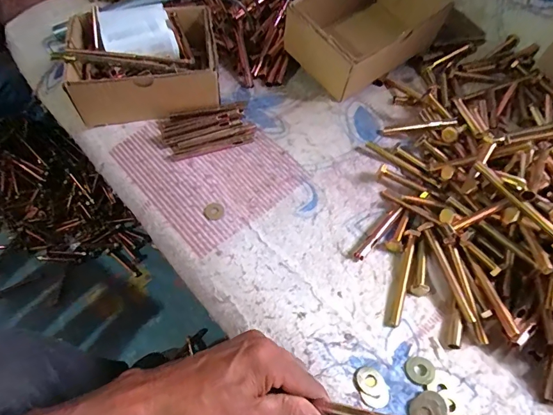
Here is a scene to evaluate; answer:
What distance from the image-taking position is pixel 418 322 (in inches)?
14.95

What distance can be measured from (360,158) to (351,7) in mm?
257

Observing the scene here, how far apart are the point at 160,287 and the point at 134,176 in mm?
502

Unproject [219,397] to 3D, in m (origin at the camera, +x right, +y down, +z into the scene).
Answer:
(-0.038, 0.124, 0.243)

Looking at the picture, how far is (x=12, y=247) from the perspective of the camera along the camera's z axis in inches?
35.25

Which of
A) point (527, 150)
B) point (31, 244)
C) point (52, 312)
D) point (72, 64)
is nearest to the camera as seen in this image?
point (527, 150)

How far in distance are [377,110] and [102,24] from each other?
37.8 cm

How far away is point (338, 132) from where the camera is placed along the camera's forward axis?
511 millimetres

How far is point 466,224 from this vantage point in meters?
0.394

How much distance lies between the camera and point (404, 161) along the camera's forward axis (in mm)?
483

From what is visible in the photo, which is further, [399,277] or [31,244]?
[31,244]

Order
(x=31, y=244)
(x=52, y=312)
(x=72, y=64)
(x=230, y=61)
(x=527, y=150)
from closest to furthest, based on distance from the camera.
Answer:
1. (x=527, y=150)
2. (x=72, y=64)
3. (x=230, y=61)
4. (x=52, y=312)
5. (x=31, y=244)

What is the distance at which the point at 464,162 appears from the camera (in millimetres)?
436

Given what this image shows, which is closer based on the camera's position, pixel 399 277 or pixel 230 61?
pixel 399 277

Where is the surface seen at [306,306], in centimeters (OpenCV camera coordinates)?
(2.9, 9.8, 37.7)

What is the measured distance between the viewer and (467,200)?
1.384 feet

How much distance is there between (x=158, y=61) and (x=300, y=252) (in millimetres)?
293

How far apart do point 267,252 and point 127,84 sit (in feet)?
0.865

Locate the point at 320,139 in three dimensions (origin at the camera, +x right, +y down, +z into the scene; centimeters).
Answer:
(5.6, -8.8, 50.0)

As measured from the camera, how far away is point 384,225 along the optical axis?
43.1 cm

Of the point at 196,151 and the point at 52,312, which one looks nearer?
the point at 196,151

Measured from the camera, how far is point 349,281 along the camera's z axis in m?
0.399

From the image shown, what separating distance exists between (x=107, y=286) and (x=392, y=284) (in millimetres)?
712
